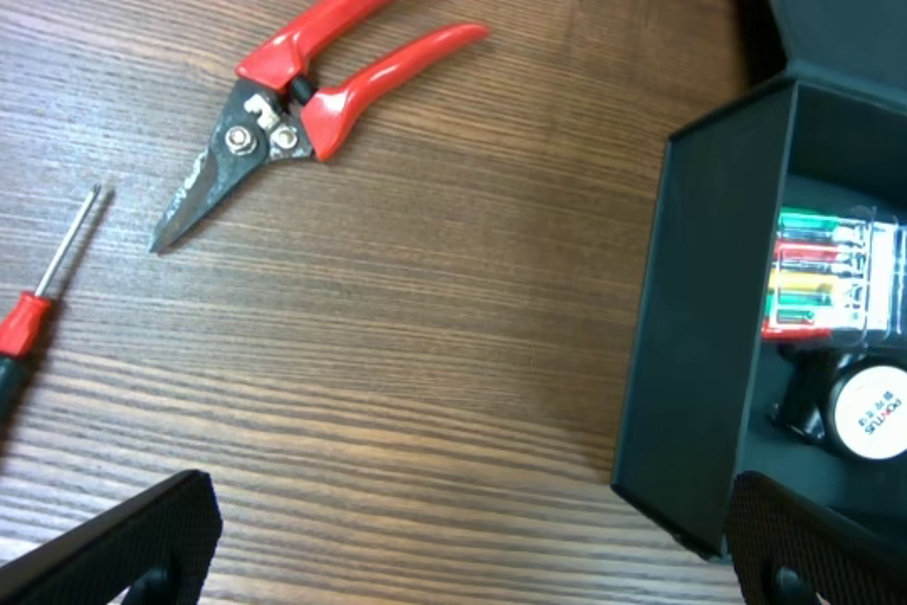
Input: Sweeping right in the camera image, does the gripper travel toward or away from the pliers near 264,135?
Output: Away from
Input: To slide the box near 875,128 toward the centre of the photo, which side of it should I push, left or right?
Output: Right
